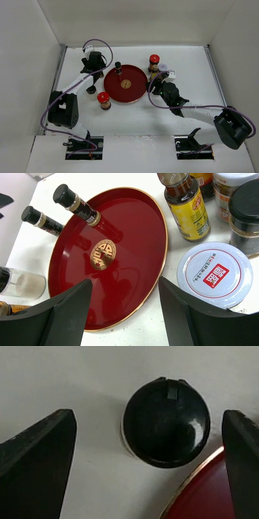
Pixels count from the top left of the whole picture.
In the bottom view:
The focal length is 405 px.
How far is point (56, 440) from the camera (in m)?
0.13
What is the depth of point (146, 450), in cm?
18.4
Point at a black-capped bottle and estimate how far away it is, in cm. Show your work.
Location: (166, 422)
Endpoints: (135, 392), (197, 455)
Span in the image = √((197 - 135)² + (455 - 392)²) = 88 px
Actual span ≈ 4.1 cm
Distance from the camera = focal length · actual span / span in the image = 405 · 4.1 / 88 = 18.9 cm
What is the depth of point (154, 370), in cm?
29.7
